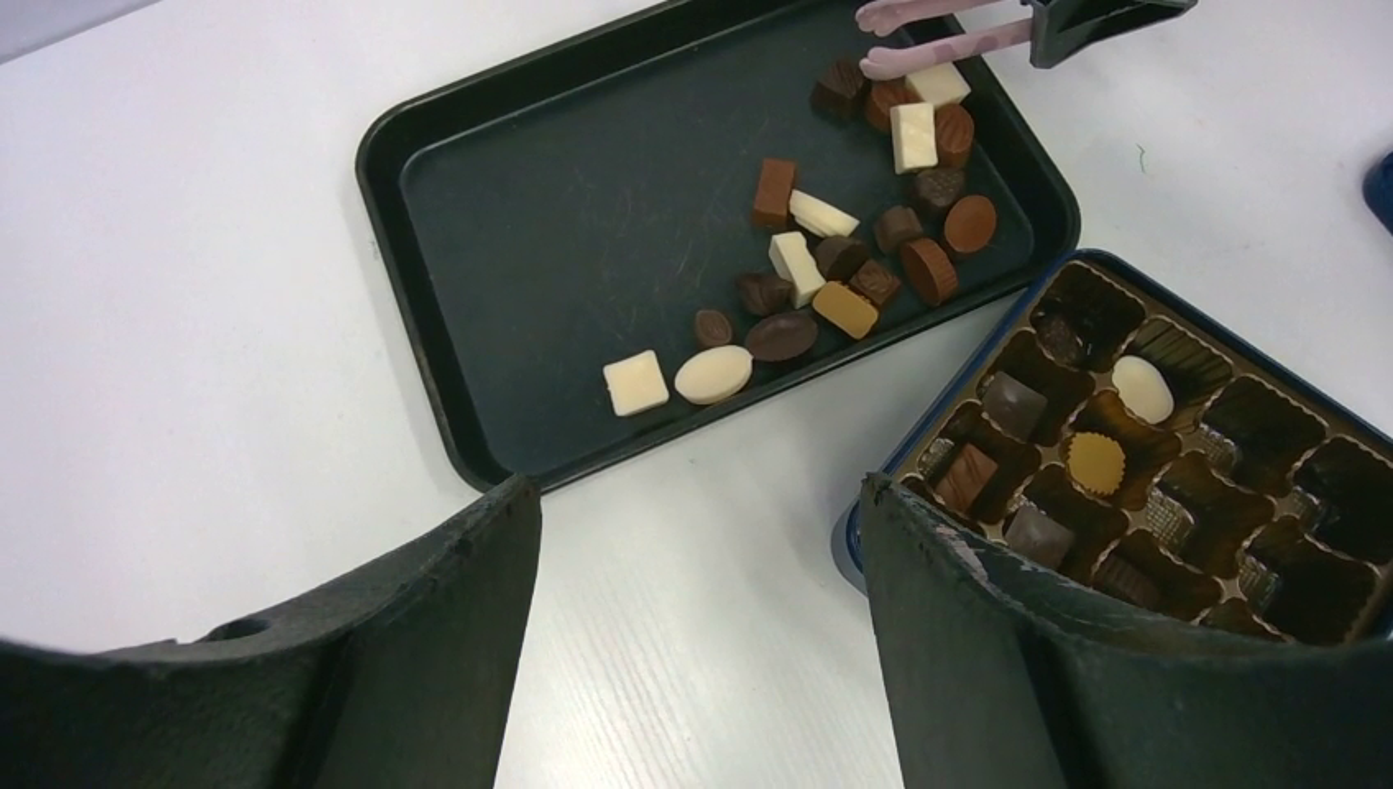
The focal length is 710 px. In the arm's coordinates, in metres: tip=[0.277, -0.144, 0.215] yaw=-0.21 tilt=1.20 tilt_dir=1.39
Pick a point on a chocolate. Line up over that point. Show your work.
Chocolate: pixel (781, 337)
Where the gripper would land: (732, 564)
Gap right in the picture ≈ 0.026 m
Gap up in the picture ≈ 0.109 m
Picture right, in the arm's axes = (cos(yaw), sin(yaw)) = (cos(-0.21), sin(-0.21)) = (0.978, -0.208)
Picture up, in the arm's axes = (-sin(yaw), cos(yaw)) = (0.208, 0.978)
Move = gap right × picture right + gap up × picture up = 0.026 × (0.978, -0.208) + 0.109 × (0.208, 0.978) = (0.048, 0.101) m
Goal = tip + move = (0.277, -0.144) + (0.048, 0.101) = (0.325, -0.043) m
Length of the move = √(0.048² + 0.101²) = 0.112 m
Lined up already (within 0.02 m)? 0.112 ≥ 0.02, so no
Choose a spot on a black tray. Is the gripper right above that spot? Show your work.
Black tray: pixel (559, 176)
Where the gripper would land: (732, 564)
Gap right in the picture ≈ -0.096 m
Gap up in the picture ≈ 0.218 m
Picture right, in the arm's axes = (cos(yaw), sin(yaw)) = (cos(-0.21), sin(-0.21)) = (0.978, -0.208)
Picture up, in the arm's axes = (-sin(yaw), cos(yaw)) = (0.208, 0.978)
Move = gap right × picture right + gap up × picture up = -0.096 × (0.978, -0.208) + 0.218 × (0.208, 0.978) = (-0.049, 0.233) m
Goal = tip + move = (0.277, -0.144) + (-0.049, 0.233) = (0.228, 0.089) m
Length of the move = √((-0.049)² + 0.233²) = 0.238 m
Lined up (within 0.02 m)? 0.238 ≥ 0.02, so no
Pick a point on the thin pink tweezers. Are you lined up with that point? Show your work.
Thin pink tweezers: pixel (940, 53)
Where the gripper would land: (732, 564)
Gap right in the picture ≈ 0.114 m
Gap up in the picture ≈ 0.256 m
Picture right, in the arm's axes = (cos(yaw), sin(yaw)) = (cos(-0.21), sin(-0.21)) = (0.978, -0.208)
Picture up, in the arm's axes = (-sin(yaw), cos(yaw)) = (0.208, 0.978)
Move = gap right × picture right + gap up × picture up = 0.114 × (0.978, -0.208) + 0.256 × (0.208, 0.978) = (0.165, 0.227) m
Goal = tip + move = (0.277, -0.144) + (0.165, 0.227) = (0.442, 0.083) m
Length of the move = √(0.165² + 0.227²) = 0.281 m
Lined up (within 0.02 m)? 0.281 ≥ 0.02, so no
